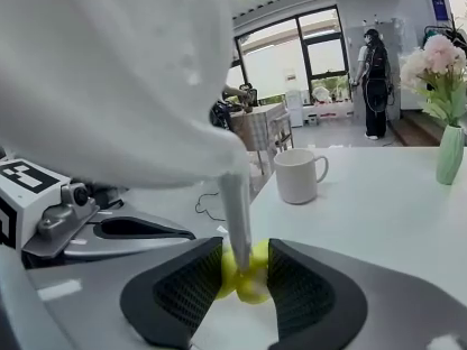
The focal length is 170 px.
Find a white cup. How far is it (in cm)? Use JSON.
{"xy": [295, 166], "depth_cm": 29.4}
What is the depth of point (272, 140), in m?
1.700
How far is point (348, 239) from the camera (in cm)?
22.7
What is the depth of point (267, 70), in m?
3.851
